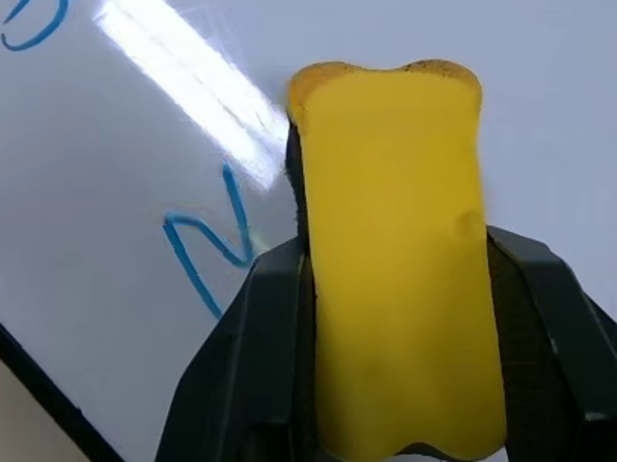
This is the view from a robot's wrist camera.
**What depth would a depth sensor at the camera report for the eraser at [394, 277]? In inches, please.**
3.5 inches.

**Camera-wise, point [519, 276] or point [214, 58], which is closer?**
Point [519, 276].

**Judge whether point [375, 282] lies more than 4.9 inches away from the camera.**
No.

**How far from the camera would you say point [582, 306] is? In inches, please.**
2.8 inches.

**what is distance of point [278, 297] to the camera
In inches, please.**
3.1 inches.

**How far do you reckon point [519, 276] is from the eraser at [394, 277]? In inches, please.**
0.7 inches.

**Tell me the distance from the camera to point [507, 327]. In inches, please.**
3.3 inches.

**Tell me how far into the scene point [357, 229] sits, measured from the camera. In inches, please.**
3.6 inches.

